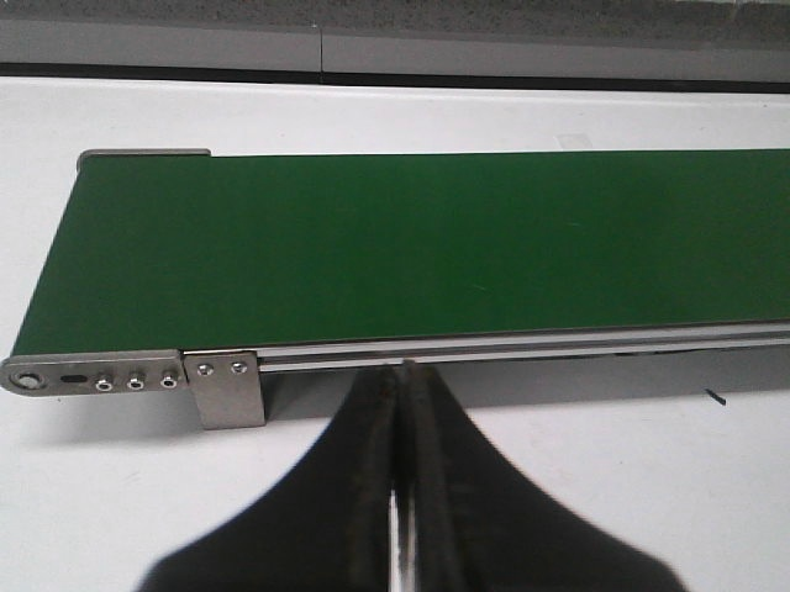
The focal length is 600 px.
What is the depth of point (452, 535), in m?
0.07
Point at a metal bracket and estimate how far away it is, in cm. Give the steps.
Location: (224, 376)
Edge pixels: (192, 392), (260, 386)
Size in pixels = sqrt((260 - 192)^2 + (392 - 386)^2) = 68 px
Real size: about 3.3 cm
Depth = focal length * real size / size in pixels = 600 * 3.3 / 68 = 29.1 cm
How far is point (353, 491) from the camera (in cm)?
7.5
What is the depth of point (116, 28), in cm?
53.7
